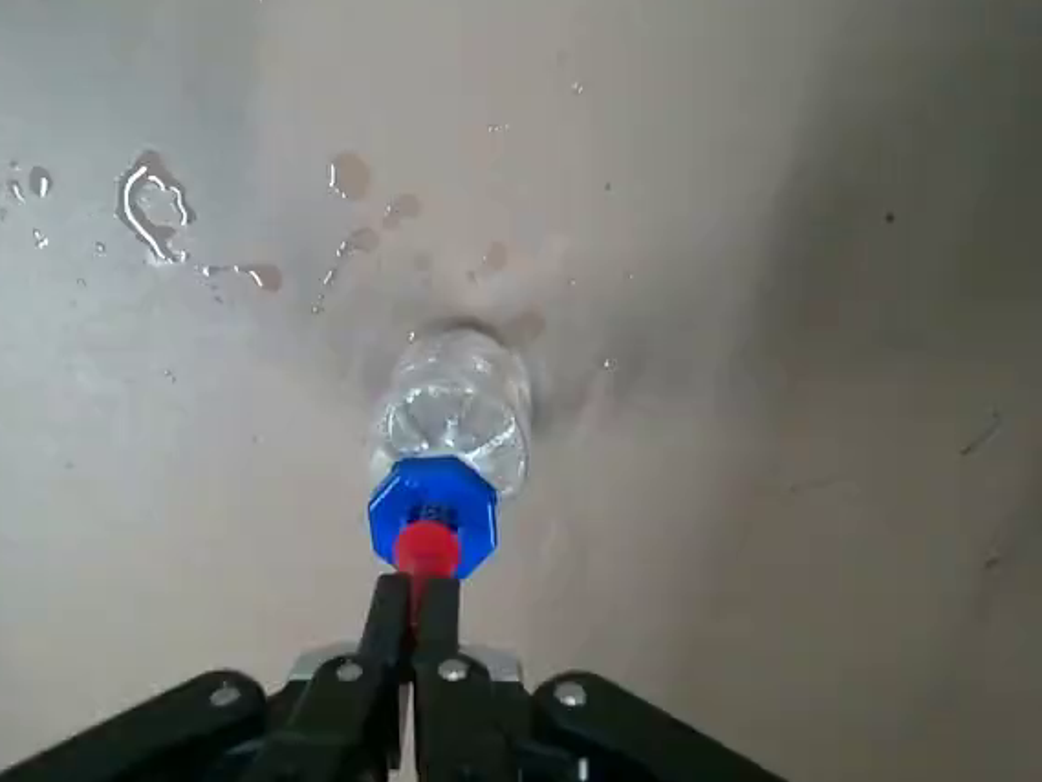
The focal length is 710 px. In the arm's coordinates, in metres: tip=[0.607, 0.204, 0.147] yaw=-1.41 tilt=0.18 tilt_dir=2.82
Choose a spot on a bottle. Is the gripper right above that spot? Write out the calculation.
Bottle: at (451, 431)
Where the gripper would land: (470, 398)
Offset right in the picture ≈ -0.001 m
Offset up in the picture ≈ 0.013 m, ignoring height (the point only appears below the landing spot because of the viewpoint)
Picture right, in the arm's axes = (cos(yaw), sin(yaw)) = (cos(-1.41), sin(-1.41)) = (0.160, -0.987)
Picture up, in the arm's axes = (-sin(yaw), cos(yaw)) = (0.987, 0.160)
Move = offset right × picture right + offset up × picture up = -0.001 × (0.160, -0.987) + 0.013 × (0.987, 0.160) = (0.013, 0.003) m
Goal = tip + move = (0.607, 0.204) + (0.013, 0.003) = (0.620, 0.207) m
Distance to move = √(0.013² + 0.003²) = 0.013 m
Lined up (within 0.02 m)? 0.013 < 0.02, so yes
